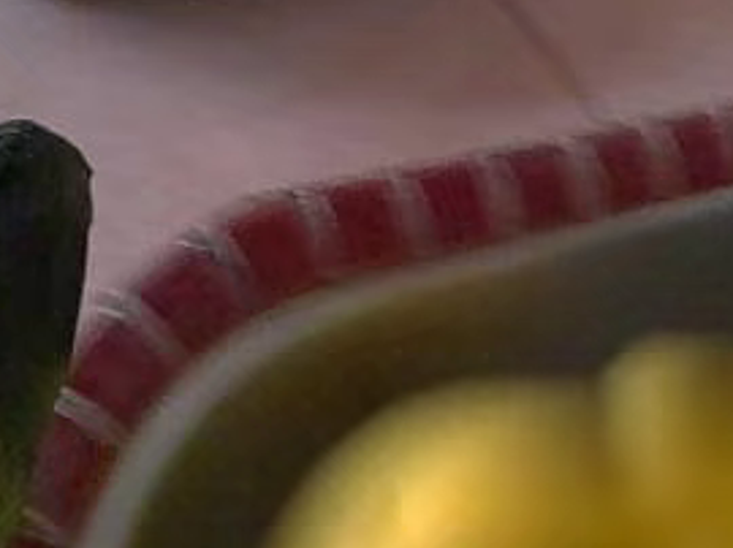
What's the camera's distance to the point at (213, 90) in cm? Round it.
Approximately 25 centimetres.
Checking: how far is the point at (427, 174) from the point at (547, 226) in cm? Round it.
Approximately 3 centimetres.
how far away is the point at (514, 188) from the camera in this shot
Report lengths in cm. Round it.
Approximately 23 centimetres.
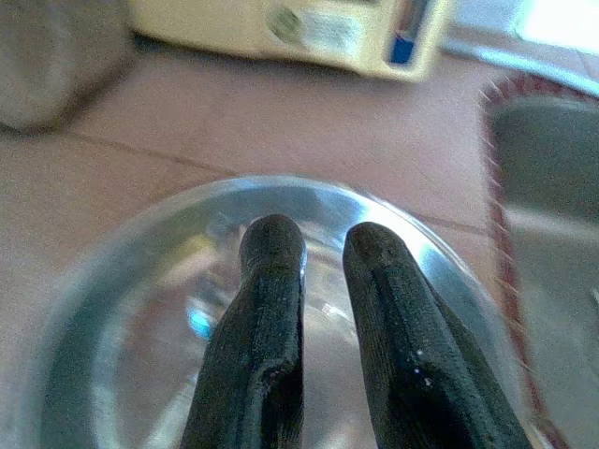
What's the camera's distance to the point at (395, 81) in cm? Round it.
Approximately 30 centimetres.
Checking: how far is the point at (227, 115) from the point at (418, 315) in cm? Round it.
Approximately 23 centimetres.
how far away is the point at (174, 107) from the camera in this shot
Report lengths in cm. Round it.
Approximately 26 centimetres.
